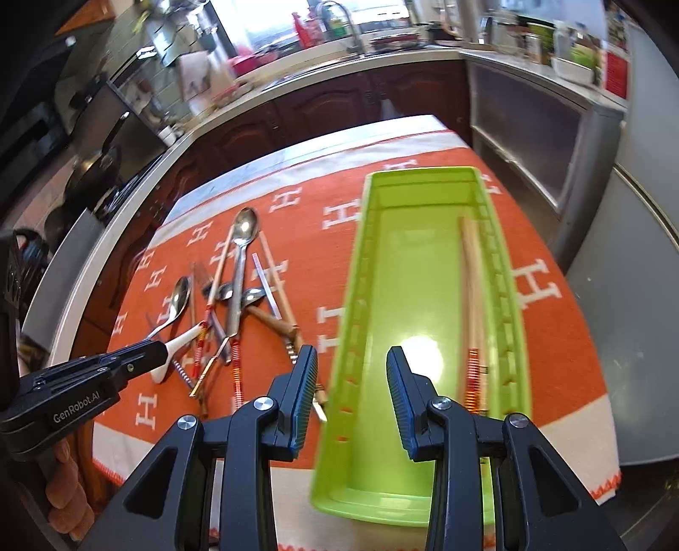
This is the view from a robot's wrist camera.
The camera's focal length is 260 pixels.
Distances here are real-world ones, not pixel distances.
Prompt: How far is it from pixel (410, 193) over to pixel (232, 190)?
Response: 359 millimetres

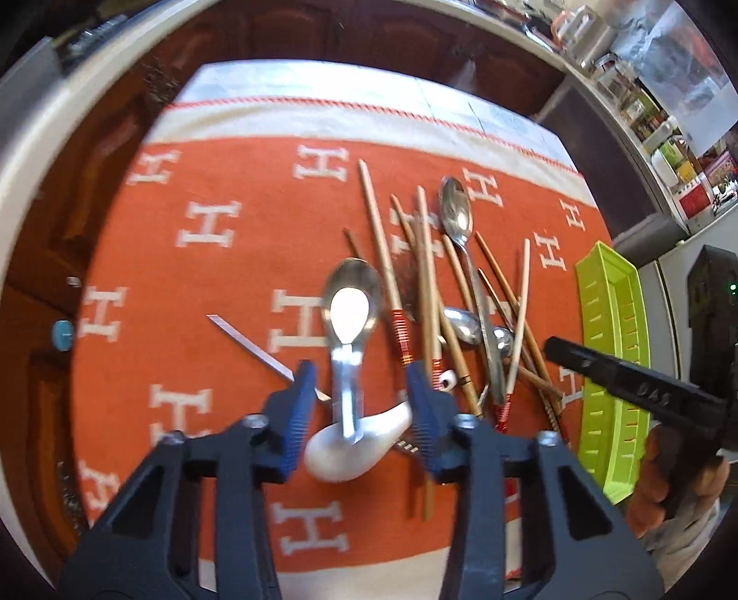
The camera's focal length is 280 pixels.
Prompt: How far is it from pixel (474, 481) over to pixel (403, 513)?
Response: 154 millimetres

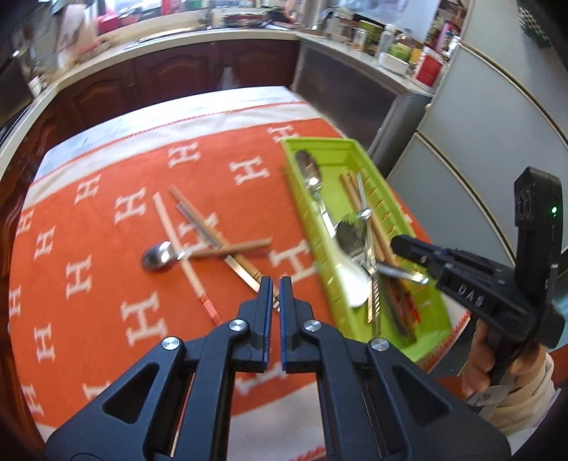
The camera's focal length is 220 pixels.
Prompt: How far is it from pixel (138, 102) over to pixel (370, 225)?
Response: 966 millimetres

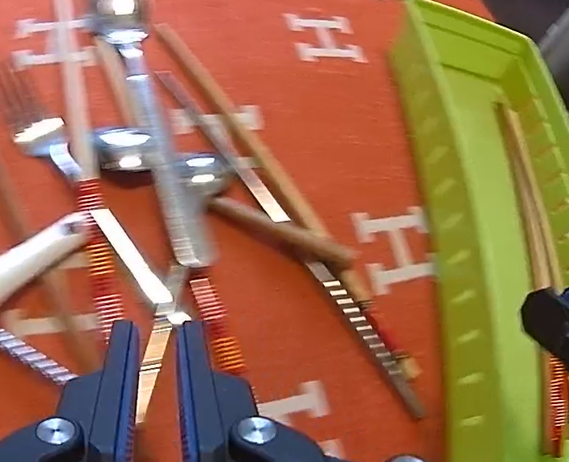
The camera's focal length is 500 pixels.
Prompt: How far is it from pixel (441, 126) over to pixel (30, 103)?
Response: 221 millimetres

